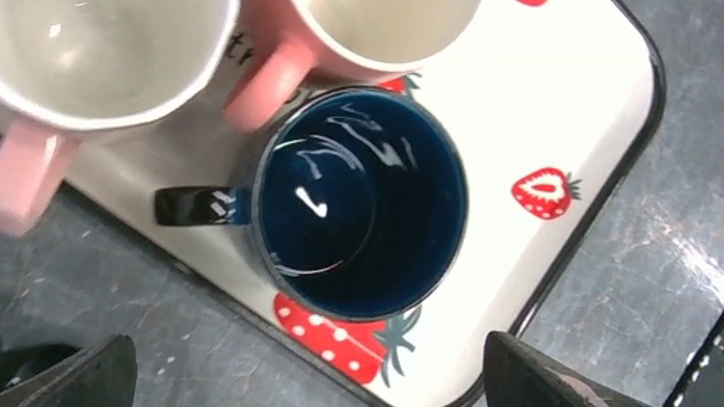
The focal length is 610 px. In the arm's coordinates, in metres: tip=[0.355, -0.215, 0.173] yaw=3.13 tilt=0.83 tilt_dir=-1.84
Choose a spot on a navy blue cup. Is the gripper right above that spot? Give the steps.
Navy blue cup: at (347, 198)
Spot straight below the gripper: (222, 283)
Offset right in the picture ≈ 0.063 m
Offset up in the picture ≈ 0.042 m
Picture right, in the arm's axes = (cos(yaw), sin(yaw)) = (cos(3.13), sin(3.13)) = (-1.000, 0.012)
Picture up, in the arm's axes = (-sin(yaw), cos(yaw)) = (-0.012, -1.000)
Move = offset right * picture right + offset up * picture up = 0.063 * (-1.000, 0.012) + 0.042 * (-0.012, -1.000) = (-0.064, -0.041) m
New position = tip + move = (0.355, -0.215) + (-0.064, -0.041) = (0.291, -0.256) m
Length of the move = sqrt((-0.064)^2 + (-0.041)^2) = 0.076 m
Lined up (within 0.02 m)? 0.076 >= 0.02, so no
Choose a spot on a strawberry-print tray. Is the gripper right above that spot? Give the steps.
Strawberry-print tray: at (542, 90)
Spot straight below the gripper: (222, 283)
Offset right in the picture ≈ 0.185 m
Offset up in the picture ≈ 0.104 m
Picture right, in the arm's axes = (cos(yaw), sin(yaw)) = (cos(3.13), sin(3.13)) = (-1.000, 0.012)
Picture up, in the arm's axes = (-sin(yaw), cos(yaw)) = (-0.012, -1.000)
Move = offset right * picture right + offset up * picture up = 0.185 * (-1.000, 0.012) + 0.104 * (-0.012, -1.000) = (-0.186, -0.102) m
New position = tip + move = (0.355, -0.215) + (-0.186, -0.102) = (0.169, -0.317) m
Length of the move = sqrt((-0.186)^2 + (-0.102)^2) = 0.212 m
Lined up (within 0.02 m)? 0.212 >= 0.02, so no
